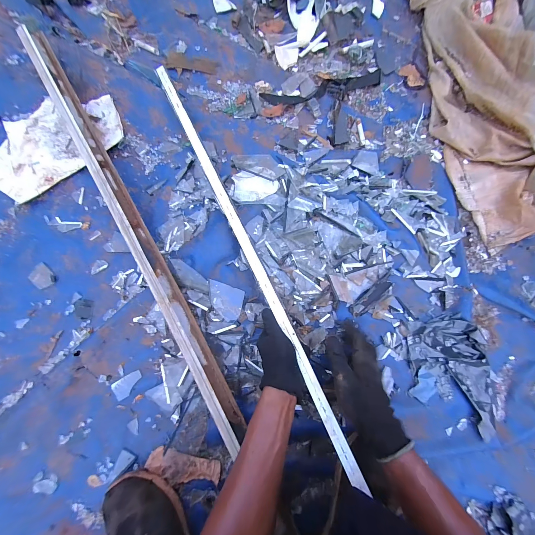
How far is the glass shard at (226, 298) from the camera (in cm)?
46.4
